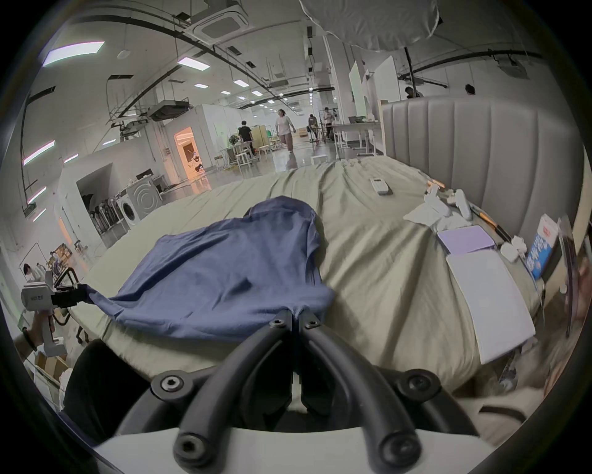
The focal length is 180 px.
<question>From the camera's viewpoint, is pixel [196, 181] closer in than pixel [423, 258]? (yes/no)</question>
<answer>No.</answer>
<question>Distance from camera to pixel [218, 165]: does it exceed 2.5 metres? (yes/no)</question>
<answer>Yes.</answer>
<question>Tell me how far into the scene pixel [204, 155] sits, measured from the camera.</question>
<answer>About 6.27 metres.</answer>
<question>More than 0.7 metres between the camera and pixel [369, 205]? (yes/no)</question>
<answer>No.</answer>
<question>Please report the distance between the lens and pixel [405, 179].</question>
<answer>About 0.60 metres.</answer>
<question>In the actual world, pixel [423, 258] is how far from pixel [401, 175]?</question>
<answer>About 0.51 metres.</answer>
<question>Let me know the depth of pixel [401, 175].</question>
<answer>About 0.63 metres.</answer>
<question>Estimate the distance that separates pixel [204, 155] and pixel [369, 205].</question>
<answer>About 7.86 metres.</answer>
